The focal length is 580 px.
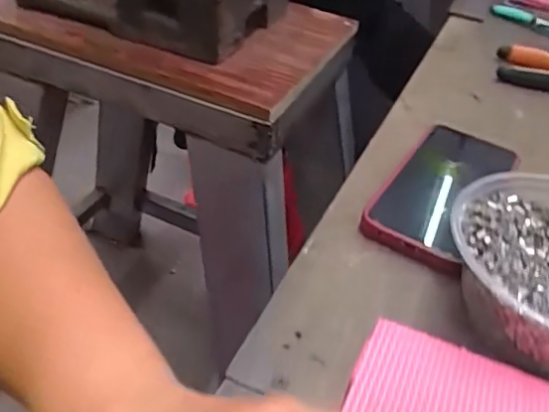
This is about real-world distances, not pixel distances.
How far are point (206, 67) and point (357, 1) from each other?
532 millimetres

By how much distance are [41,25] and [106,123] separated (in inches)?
19.18

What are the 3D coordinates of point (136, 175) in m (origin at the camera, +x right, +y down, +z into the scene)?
(-0.287, -0.065, 1.214)

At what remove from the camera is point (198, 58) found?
64.8 cm

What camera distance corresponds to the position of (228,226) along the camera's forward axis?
69.8cm

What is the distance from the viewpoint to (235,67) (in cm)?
64.3

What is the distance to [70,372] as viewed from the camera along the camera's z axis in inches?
9.34

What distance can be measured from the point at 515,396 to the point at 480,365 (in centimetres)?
2.3

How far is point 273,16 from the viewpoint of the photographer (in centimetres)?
76.0

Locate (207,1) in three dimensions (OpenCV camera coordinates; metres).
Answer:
(-0.070, -0.216, 0.606)

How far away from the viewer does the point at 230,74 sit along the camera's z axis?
0.634m

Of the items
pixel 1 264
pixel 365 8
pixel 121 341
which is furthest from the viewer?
pixel 365 8

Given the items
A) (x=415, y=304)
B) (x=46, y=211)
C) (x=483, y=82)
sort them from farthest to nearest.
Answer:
(x=483, y=82) → (x=415, y=304) → (x=46, y=211)

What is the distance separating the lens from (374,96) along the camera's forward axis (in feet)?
3.703

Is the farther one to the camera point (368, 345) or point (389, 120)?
point (389, 120)

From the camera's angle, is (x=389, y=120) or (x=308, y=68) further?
(x=308, y=68)

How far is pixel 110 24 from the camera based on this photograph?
0.681 metres

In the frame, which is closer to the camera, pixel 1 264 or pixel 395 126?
pixel 1 264

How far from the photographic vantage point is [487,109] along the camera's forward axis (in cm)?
57.4

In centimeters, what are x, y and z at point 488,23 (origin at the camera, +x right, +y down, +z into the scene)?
(28.9, -24.6, 75.9)

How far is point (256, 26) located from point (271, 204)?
246mm

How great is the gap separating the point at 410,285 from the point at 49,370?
0.722 ft

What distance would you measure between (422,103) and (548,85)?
0.155 meters
